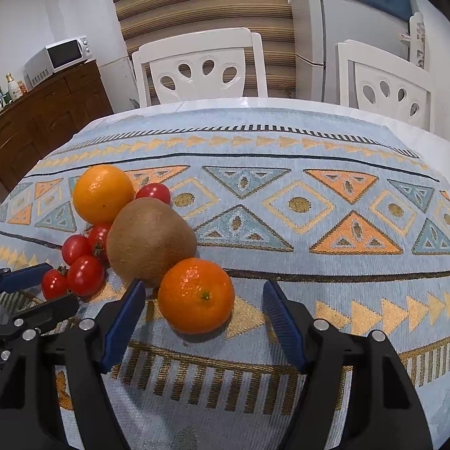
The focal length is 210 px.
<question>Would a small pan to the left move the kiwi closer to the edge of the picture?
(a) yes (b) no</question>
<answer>(b) no</answer>
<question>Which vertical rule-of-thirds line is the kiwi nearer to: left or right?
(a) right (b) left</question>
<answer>(b) left</answer>
